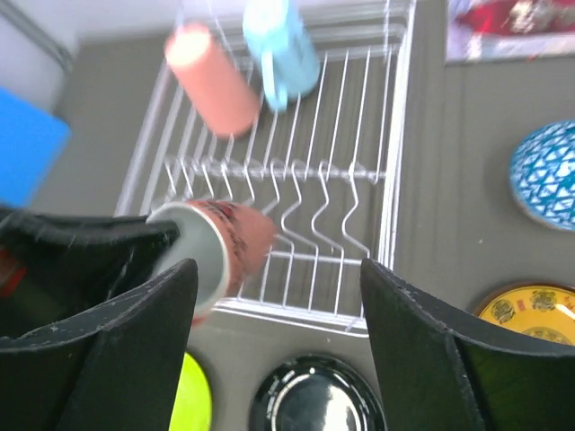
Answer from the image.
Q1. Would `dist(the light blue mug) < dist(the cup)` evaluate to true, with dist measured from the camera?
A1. no

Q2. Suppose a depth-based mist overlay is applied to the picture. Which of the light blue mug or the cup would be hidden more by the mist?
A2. the light blue mug

